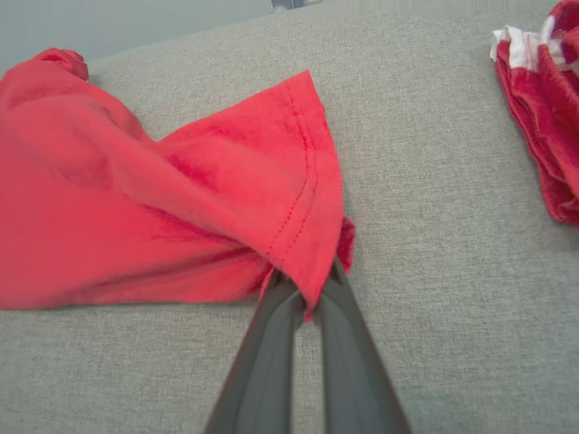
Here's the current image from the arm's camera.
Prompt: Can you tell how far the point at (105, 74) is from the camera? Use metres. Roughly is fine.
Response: about 0.33 metres

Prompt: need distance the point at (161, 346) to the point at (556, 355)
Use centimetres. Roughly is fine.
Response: about 19 centimetres

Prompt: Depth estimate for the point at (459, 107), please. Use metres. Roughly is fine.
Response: about 0.19 metres

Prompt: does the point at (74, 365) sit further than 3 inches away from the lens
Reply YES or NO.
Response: YES

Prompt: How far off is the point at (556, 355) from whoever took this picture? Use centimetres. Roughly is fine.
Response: about 13 centimetres

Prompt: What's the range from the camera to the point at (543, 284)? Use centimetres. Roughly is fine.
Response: about 14 centimetres

